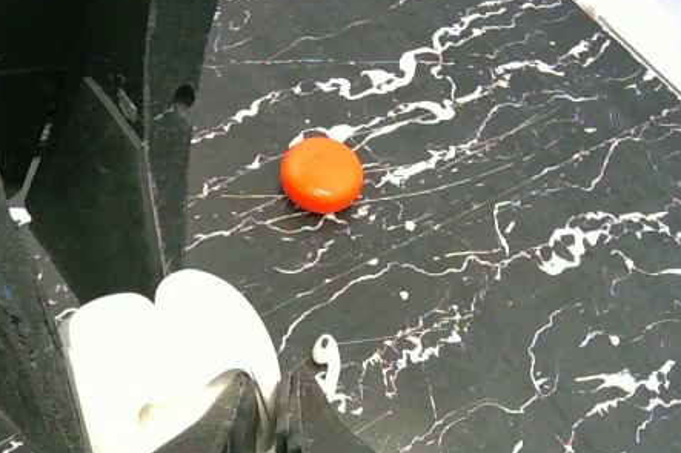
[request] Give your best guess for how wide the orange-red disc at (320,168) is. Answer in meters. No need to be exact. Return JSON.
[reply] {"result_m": 0.05}
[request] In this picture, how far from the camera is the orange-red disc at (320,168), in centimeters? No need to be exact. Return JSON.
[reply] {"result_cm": 35}
